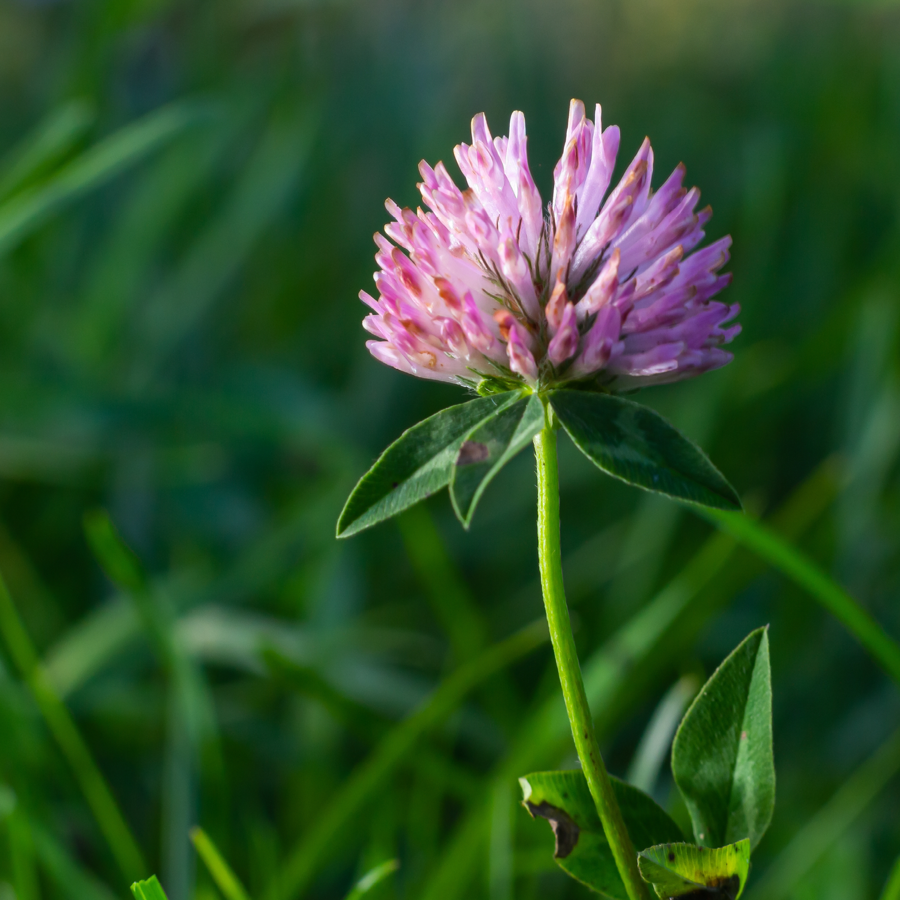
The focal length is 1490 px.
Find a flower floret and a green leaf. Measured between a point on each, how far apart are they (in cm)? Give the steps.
Flower floret: at (552, 270), depth ≈ 11.4 cm
Green leaf: at (730, 749), depth ≈ 11.3 cm
Offset across the image ≈ 3.9 cm
Depth offset = 11.4 - 11.3 = 0.1 cm
Straight-line distance = √(offset across the image² + depth offset²) = √(3.9² + 0.1²) = 3.9 cm
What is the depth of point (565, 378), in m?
0.111
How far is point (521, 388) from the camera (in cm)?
11.3
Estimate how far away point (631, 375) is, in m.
0.112
